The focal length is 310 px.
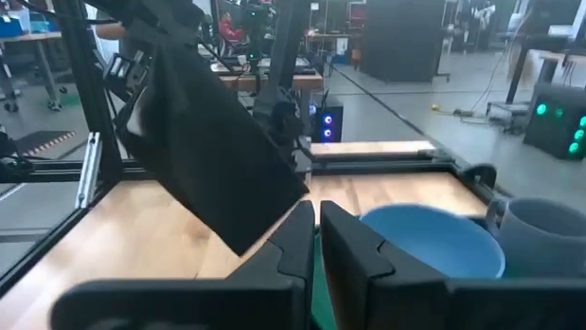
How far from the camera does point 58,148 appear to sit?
269.3 centimetres

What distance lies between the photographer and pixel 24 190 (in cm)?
210.8

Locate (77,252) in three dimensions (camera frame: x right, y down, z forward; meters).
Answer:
(-0.311, 0.126, 0.436)

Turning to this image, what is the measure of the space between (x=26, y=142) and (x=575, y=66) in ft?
18.282

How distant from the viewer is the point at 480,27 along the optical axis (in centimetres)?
437.4

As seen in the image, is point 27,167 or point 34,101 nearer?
point 27,167

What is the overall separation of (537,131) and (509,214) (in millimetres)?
3626

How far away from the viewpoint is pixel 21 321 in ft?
1.093

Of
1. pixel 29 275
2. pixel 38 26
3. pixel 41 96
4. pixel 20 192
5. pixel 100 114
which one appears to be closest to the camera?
pixel 29 275

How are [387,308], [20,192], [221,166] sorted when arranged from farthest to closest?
[20,192] → [221,166] → [387,308]

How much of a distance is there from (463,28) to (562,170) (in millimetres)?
2690

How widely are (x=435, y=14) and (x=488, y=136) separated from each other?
2.072m

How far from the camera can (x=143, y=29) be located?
32.5cm

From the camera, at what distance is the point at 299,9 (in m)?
0.574

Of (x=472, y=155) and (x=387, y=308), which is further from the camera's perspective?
(x=472, y=155)

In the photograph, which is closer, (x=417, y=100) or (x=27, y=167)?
(x=27, y=167)

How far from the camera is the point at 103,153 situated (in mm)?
610

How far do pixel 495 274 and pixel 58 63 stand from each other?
15.982 feet

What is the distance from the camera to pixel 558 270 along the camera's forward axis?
34.0 cm

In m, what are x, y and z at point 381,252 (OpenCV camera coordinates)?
(0.020, 0.020, 0.069)

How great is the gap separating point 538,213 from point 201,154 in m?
0.414

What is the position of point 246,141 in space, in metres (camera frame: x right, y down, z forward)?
(-0.049, -0.024, 0.323)

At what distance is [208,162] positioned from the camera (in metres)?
0.297
